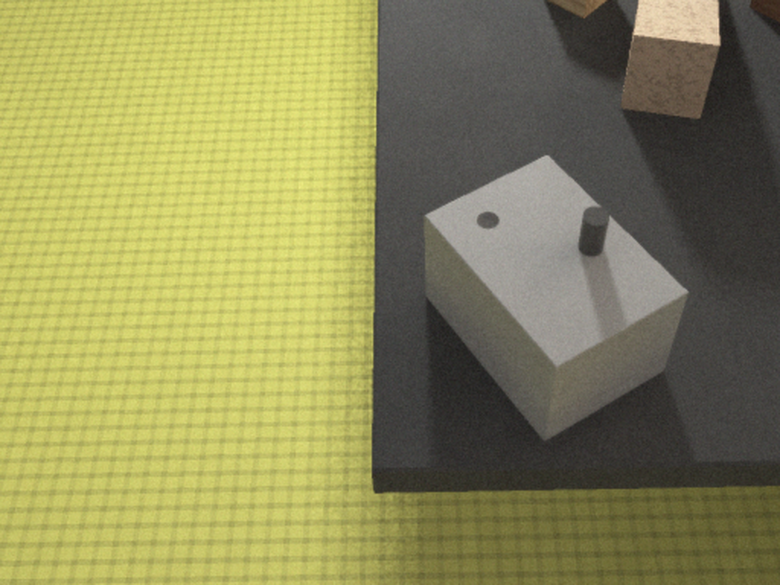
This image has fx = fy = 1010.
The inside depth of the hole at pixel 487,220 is 0.5 cm.
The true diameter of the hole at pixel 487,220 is 1.3 cm.
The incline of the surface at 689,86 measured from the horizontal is 90°.
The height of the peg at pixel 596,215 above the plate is 2.6 cm.
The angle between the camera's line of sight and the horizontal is 52°.
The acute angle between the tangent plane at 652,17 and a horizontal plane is 18°.
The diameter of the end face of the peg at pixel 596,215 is 1.4 cm.
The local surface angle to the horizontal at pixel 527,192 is 0°.
